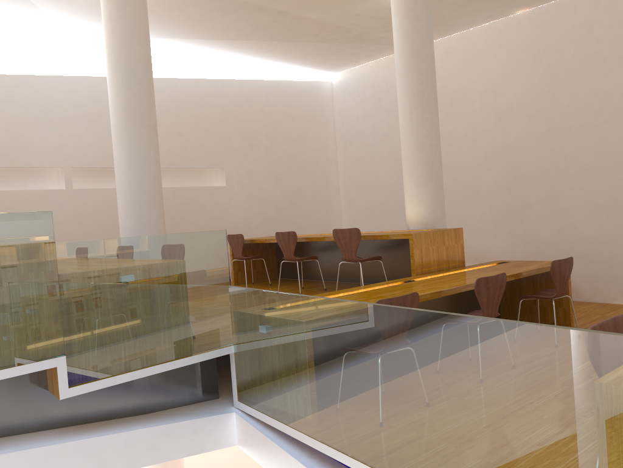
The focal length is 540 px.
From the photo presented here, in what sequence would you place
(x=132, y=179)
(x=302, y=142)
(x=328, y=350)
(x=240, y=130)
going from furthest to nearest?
(x=302, y=142) → (x=240, y=130) → (x=132, y=179) → (x=328, y=350)

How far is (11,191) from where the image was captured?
19.9 feet

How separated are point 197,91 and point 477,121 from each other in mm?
3854

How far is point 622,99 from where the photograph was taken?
574 cm

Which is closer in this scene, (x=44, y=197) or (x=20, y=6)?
(x=20, y=6)

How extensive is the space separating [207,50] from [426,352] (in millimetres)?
6330

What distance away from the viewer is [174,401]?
3.56 meters

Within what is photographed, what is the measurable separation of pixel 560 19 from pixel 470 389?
18.5 feet

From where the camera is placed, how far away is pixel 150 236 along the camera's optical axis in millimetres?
3219

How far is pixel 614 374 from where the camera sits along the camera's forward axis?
156 cm

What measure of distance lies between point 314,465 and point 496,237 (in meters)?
4.90

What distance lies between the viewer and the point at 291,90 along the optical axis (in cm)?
863

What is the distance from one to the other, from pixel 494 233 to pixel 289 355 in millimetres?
4773

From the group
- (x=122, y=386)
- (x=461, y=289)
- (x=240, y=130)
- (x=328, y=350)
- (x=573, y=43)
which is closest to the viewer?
(x=328, y=350)

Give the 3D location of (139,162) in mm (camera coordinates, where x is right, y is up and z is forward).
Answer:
(-1613, 671, 5062)

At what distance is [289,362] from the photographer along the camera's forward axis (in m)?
3.03

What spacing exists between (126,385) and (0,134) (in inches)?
161

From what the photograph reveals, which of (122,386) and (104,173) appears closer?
(122,386)

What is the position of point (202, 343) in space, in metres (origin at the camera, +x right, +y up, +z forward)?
(-0.70, -0.70, 3.44)

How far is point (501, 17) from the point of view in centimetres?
669

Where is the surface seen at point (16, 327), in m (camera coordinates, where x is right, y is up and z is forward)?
(-1.48, -0.47, 2.70)

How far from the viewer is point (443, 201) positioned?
583 cm

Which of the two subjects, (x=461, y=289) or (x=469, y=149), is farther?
(x=469, y=149)
